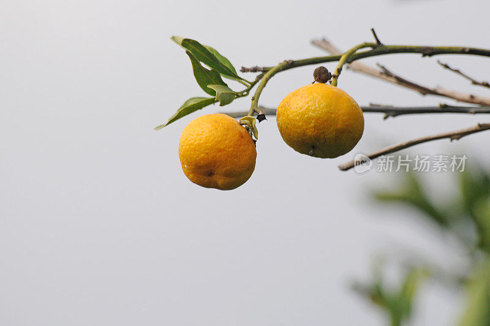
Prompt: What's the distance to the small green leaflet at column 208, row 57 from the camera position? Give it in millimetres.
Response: around 598 millimetres

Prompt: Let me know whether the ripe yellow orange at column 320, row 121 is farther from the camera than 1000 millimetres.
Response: nope

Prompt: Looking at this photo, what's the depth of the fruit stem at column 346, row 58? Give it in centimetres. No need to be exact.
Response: around 59 centimetres

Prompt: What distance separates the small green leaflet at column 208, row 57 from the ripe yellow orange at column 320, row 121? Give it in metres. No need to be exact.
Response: around 0.11 metres

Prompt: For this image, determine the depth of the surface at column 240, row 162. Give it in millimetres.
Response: around 574 millimetres

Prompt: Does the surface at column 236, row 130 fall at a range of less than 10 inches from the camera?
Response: nope

